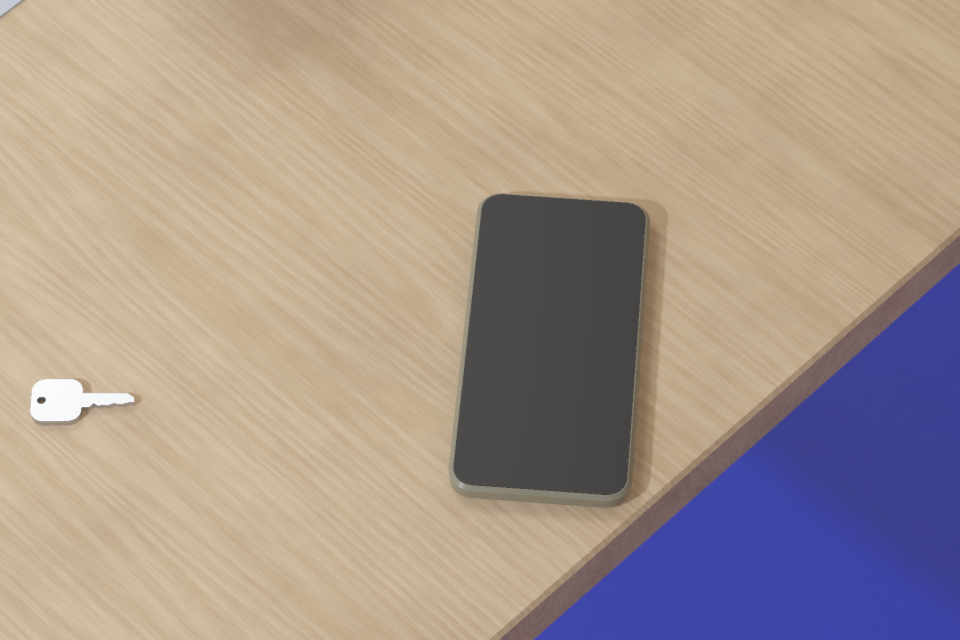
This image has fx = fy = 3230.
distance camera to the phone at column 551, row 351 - 1.35 meters
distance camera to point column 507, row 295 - 1.37 meters
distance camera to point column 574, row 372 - 1.35 meters
